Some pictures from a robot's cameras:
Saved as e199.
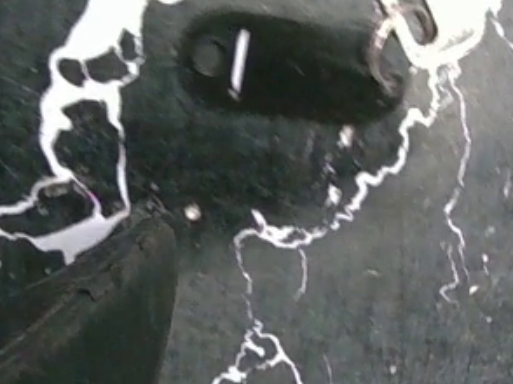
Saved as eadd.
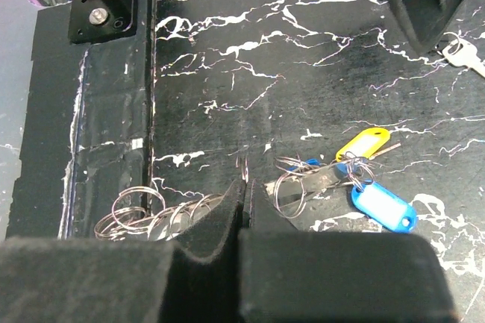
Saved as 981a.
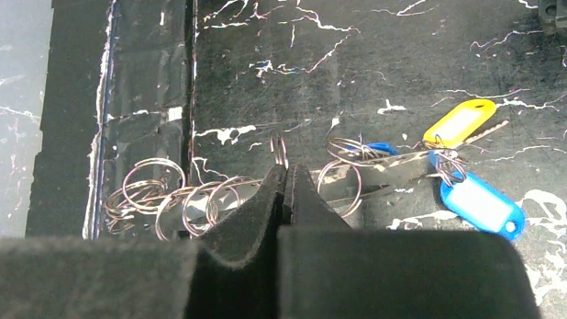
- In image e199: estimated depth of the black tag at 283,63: 6.2 inches
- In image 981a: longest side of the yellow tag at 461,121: 1.6 inches
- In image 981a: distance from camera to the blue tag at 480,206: 8.1 inches
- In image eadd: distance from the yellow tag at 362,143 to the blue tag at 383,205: 1.9 inches
